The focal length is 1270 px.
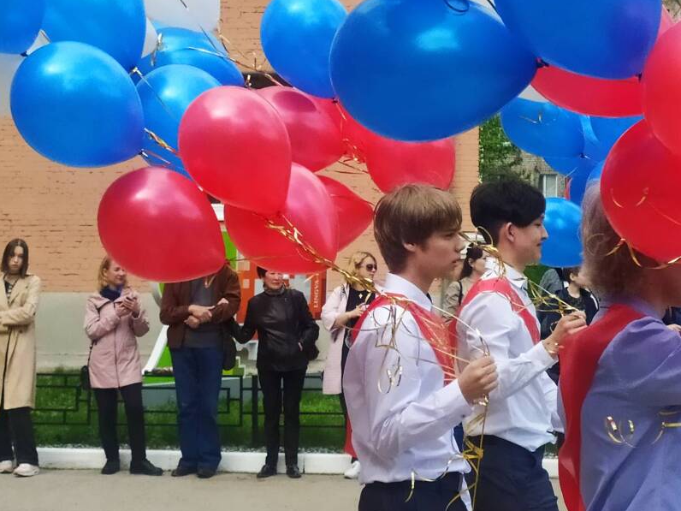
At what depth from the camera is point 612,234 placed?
306cm

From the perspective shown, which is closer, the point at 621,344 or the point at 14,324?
the point at 621,344

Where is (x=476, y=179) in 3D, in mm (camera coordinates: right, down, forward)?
(1694, -946, 15781)

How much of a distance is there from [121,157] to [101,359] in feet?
22.0

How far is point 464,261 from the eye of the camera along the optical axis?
4.64 meters

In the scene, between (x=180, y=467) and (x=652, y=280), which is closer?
(x=652, y=280)

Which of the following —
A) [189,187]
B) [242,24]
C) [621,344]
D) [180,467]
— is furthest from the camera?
[242,24]

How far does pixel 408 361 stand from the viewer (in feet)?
11.8

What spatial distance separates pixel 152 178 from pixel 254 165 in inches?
12.6

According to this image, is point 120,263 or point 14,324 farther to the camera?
point 14,324

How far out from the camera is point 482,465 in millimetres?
4466

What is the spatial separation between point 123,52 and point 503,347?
5.17 ft

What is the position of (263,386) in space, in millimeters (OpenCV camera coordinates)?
(-601, 1027, 10008)

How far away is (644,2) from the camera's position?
2693 mm

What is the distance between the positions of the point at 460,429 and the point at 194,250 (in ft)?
4.79

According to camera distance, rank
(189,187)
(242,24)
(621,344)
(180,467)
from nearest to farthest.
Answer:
1. (621,344)
2. (189,187)
3. (180,467)
4. (242,24)

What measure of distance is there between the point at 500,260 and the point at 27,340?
6871mm

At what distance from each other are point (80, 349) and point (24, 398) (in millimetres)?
6460

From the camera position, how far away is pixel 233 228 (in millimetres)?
3753

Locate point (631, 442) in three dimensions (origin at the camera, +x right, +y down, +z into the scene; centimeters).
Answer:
(65, 42, 287)

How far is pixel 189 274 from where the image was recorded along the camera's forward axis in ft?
11.9

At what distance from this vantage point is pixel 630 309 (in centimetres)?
298

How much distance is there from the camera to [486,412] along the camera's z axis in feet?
12.6
